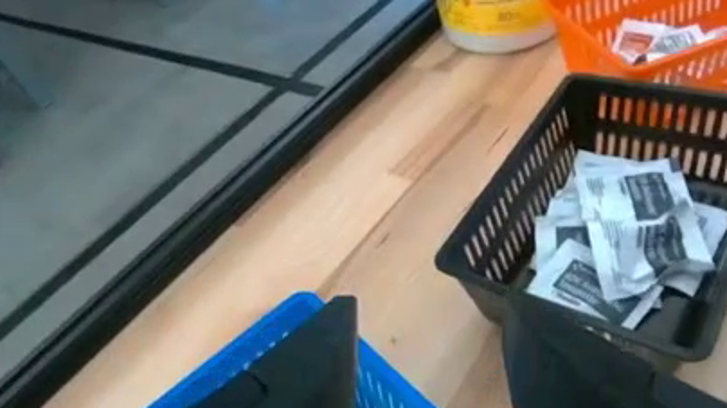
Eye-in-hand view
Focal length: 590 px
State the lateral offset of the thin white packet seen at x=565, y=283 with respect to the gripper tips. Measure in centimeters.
Right by 8.0 cm
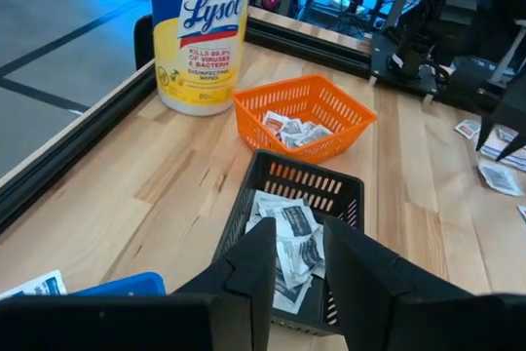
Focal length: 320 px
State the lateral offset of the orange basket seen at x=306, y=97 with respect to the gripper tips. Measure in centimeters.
Right by 3.7 cm
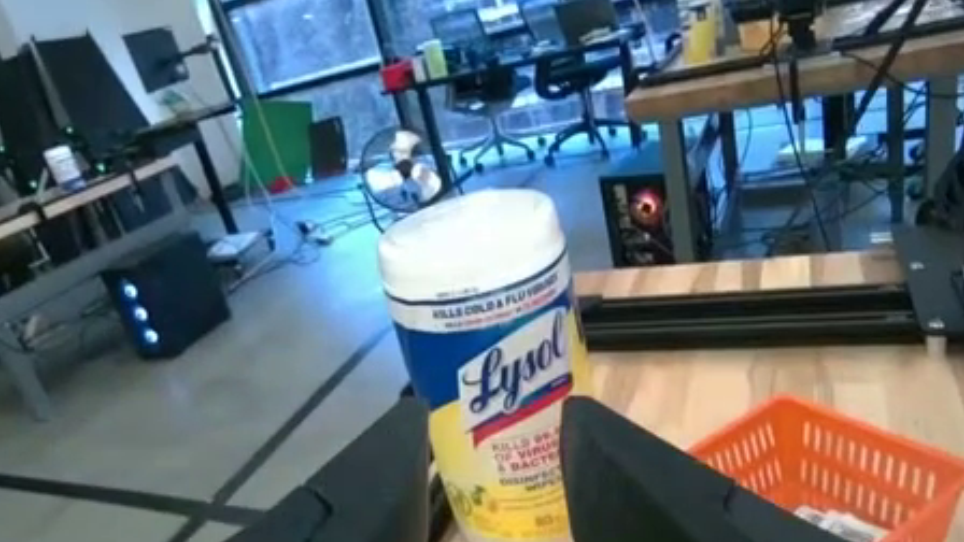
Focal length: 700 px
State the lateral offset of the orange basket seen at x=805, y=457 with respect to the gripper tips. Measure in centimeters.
Right by 21.6 cm
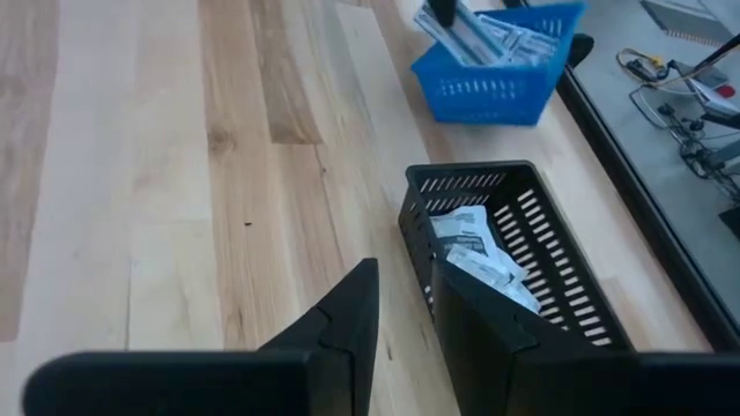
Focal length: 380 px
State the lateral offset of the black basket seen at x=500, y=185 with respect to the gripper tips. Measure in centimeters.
Right by 8.8 cm
